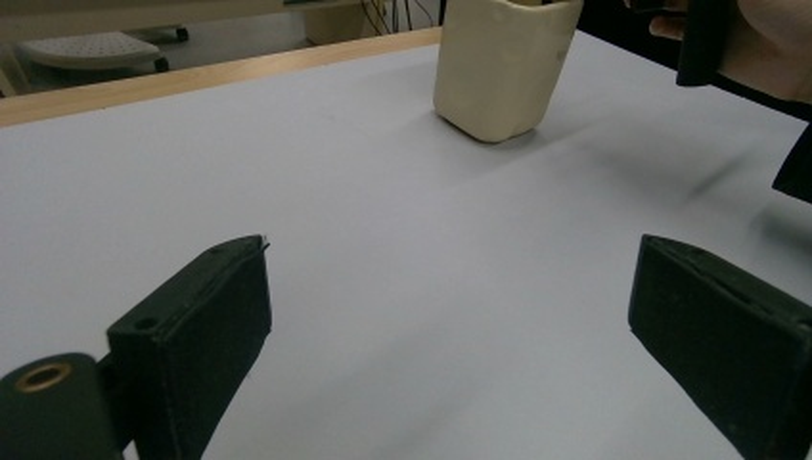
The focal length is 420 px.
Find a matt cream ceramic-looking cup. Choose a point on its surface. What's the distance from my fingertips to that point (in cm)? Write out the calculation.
Where the fingertips would meet: pixel (441, 257), depth ≈ 11.4 cm
Matt cream ceramic-looking cup: pixel (506, 43), depth ≈ 28.5 cm
Forward = object depth - fingertip depth = 28.5 - 11.4 = 17.1 cm
Right of the fingertips ≈ 5.9 cm
Down from the fingertips ≈ -13.6 cm
Straight-line distance = √(forward² + right² + down²) = √(17.1² + 5.9² + (-13.6)²) = 22.6 cm
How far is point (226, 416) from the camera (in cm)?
17.1
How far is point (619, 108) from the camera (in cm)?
42.8
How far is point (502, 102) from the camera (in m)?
0.314
